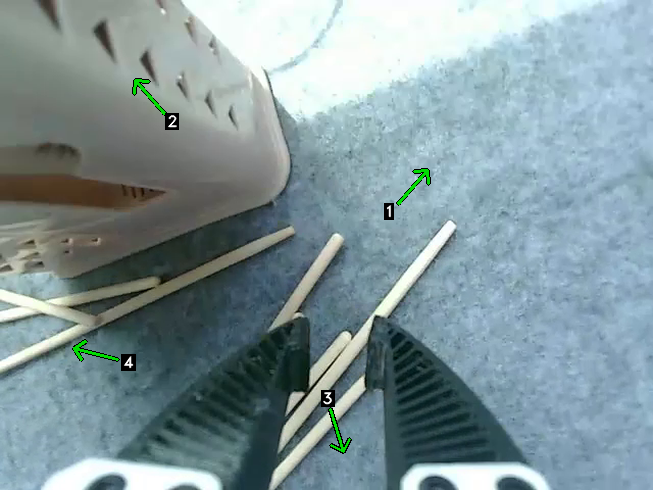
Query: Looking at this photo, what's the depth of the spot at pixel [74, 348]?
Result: It's roughly 24.0 cm from the lens.
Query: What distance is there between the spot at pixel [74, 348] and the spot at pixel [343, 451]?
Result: Just about 14.8 cm.
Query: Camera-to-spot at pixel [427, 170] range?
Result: Around 19.6 cm.
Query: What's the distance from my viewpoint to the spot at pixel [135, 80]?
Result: Roughly 11.1 cm.
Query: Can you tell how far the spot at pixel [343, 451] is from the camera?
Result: Approximately 20.3 cm.
